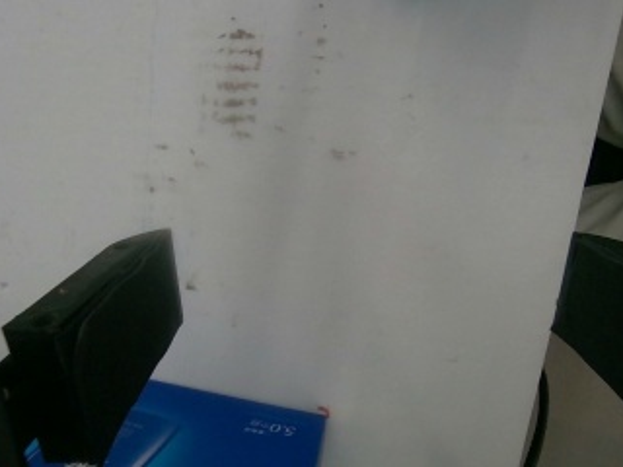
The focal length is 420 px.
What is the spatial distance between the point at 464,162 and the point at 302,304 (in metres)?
0.148

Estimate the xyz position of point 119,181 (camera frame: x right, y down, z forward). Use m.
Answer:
(-0.140, -0.038, 0.313)

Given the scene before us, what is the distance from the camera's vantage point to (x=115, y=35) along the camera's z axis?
0.981 ft

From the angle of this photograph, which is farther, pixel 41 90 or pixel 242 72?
pixel 41 90

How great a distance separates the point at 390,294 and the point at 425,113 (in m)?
0.125

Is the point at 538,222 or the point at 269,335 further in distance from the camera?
the point at 269,335

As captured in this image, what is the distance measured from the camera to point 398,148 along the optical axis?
0.281m

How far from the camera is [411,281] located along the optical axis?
0.292m

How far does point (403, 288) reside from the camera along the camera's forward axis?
0.963 ft

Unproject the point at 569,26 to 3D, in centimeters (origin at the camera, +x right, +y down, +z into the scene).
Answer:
(16.1, -12.9, 25.6)

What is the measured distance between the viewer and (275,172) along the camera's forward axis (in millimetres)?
295

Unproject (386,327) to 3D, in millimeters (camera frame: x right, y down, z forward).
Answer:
(53, 67, 299)

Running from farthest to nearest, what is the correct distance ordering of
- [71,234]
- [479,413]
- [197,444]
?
[71,234]
[479,413]
[197,444]

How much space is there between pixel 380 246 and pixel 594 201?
0.289 metres

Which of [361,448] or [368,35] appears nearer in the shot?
[368,35]

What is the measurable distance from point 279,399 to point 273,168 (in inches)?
6.78

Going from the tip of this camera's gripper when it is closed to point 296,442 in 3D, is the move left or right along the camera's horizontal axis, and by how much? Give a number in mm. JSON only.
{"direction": "left", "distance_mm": 23}

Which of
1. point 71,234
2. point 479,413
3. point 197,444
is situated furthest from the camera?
point 71,234

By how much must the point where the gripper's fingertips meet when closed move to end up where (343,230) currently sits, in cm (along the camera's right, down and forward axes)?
(0.9, -1.0, 18.1)

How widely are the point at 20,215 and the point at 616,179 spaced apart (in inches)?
23.40

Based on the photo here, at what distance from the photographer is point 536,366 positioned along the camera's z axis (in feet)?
0.945

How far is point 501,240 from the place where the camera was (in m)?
0.280

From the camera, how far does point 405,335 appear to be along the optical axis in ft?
0.977

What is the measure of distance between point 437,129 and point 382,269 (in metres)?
0.101

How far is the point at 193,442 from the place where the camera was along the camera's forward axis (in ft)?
0.906

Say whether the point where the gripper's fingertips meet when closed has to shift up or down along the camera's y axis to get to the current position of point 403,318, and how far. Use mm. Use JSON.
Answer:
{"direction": "down", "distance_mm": 52}

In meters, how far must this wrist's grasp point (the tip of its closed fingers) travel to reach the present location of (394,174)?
0.182
